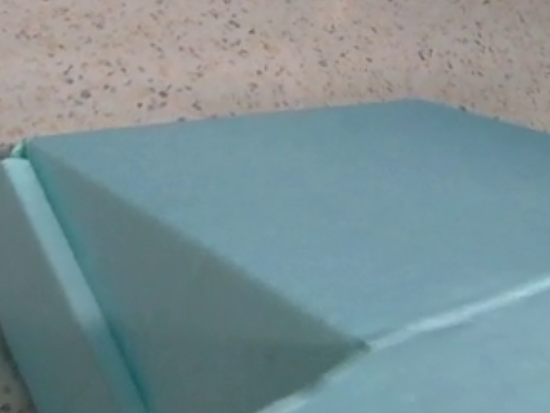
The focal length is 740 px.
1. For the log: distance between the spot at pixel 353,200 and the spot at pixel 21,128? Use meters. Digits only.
0.118
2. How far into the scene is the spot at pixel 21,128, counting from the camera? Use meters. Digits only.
0.218
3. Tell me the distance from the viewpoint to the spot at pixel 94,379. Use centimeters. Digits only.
14.2
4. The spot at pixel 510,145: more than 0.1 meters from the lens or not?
Yes.
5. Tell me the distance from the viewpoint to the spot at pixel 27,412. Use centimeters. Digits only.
16.9
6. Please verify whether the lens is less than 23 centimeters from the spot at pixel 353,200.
Yes.
